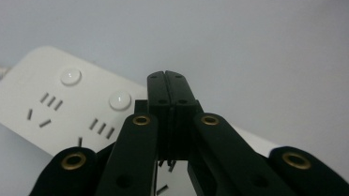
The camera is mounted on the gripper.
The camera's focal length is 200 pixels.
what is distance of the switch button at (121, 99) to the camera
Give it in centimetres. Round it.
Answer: 14 cm.
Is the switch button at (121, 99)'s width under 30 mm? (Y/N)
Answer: Y.
